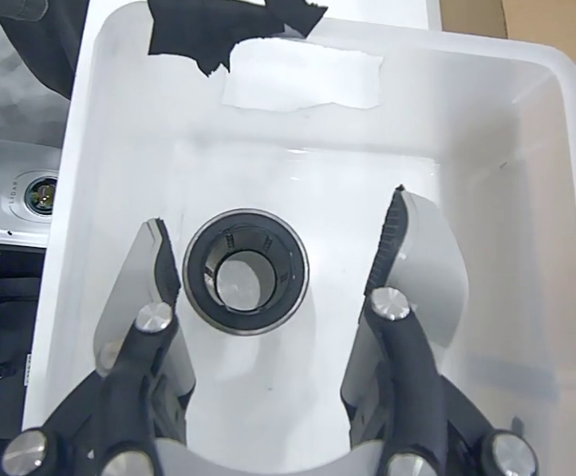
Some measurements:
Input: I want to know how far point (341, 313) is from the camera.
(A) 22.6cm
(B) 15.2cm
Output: (A)
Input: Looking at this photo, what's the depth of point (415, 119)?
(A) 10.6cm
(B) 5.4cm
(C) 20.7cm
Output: (C)
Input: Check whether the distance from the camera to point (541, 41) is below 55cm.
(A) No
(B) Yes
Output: (B)
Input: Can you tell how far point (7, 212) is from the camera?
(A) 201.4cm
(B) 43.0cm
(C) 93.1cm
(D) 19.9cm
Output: (B)
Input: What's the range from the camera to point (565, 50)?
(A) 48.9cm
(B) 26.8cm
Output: (B)
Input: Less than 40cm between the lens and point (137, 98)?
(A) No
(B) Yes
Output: (B)
